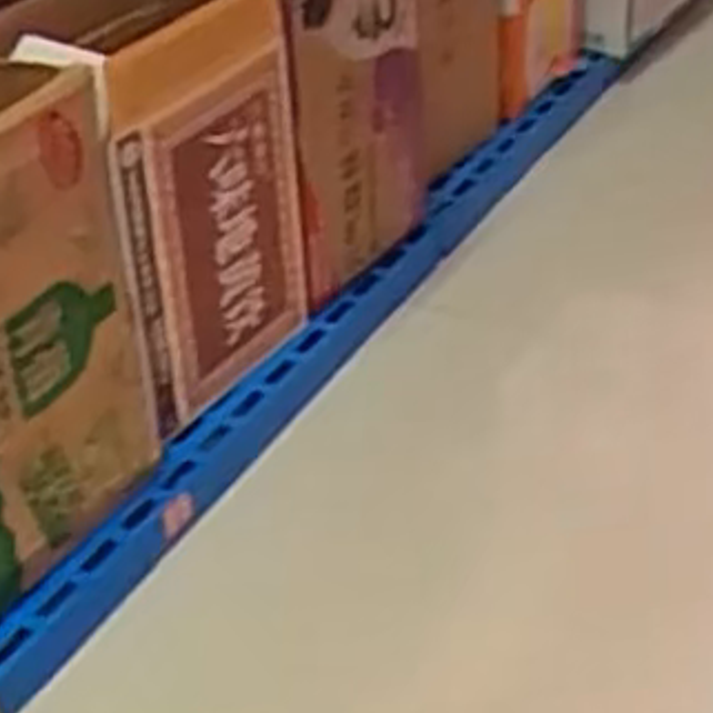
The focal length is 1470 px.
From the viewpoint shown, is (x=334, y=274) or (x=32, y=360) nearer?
(x=32, y=360)

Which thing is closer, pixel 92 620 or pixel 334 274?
pixel 92 620

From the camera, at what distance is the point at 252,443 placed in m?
1.342

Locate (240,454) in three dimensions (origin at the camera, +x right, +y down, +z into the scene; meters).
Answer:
(-0.104, 0.088, 1.326)

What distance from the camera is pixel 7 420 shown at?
107.7 cm

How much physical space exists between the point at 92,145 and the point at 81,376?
176 millimetres

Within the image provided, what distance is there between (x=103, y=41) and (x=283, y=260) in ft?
0.965

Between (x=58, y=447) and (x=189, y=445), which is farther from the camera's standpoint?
(x=189, y=445)

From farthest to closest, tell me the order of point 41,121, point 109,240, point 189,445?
1. point 189,445
2. point 109,240
3. point 41,121

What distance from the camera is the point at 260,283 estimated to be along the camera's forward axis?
4.400 ft

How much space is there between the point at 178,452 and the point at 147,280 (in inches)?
6.22

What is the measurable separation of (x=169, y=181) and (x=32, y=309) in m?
0.177

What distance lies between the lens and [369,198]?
56.88 inches

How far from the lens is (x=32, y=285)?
106.8cm

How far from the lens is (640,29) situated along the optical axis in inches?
75.40

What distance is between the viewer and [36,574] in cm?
116.2

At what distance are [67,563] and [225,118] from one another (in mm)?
378

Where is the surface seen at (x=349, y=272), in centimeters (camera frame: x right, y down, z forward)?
(-0.7, -8.3, 144.9)

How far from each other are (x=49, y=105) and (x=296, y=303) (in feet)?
1.341

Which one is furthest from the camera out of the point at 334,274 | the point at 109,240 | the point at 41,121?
the point at 334,274

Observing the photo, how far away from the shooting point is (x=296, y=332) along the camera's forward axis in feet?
4.565

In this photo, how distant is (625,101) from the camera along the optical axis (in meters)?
2.307

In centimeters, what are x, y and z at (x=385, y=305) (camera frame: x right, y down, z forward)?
(2.9, -5.2, 149.6)
